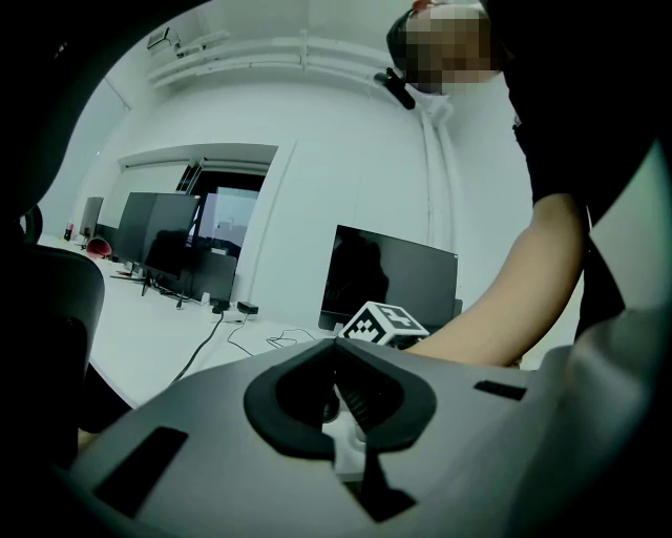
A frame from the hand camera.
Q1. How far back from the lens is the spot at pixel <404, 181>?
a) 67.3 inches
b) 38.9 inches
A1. b) 38.9 inches

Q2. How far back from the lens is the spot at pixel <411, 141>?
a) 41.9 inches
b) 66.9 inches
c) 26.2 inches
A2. a) 41.9 inches

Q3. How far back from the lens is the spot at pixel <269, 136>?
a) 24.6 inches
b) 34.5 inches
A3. b) 34.5 inches

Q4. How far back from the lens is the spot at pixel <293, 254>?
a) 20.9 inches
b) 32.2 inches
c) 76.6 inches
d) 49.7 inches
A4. b) 32.2 inches

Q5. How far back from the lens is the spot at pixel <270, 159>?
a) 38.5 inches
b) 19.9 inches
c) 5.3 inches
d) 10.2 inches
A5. a) 38.5 inches

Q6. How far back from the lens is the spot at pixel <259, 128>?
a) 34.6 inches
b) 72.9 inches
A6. a) 34.6 inches

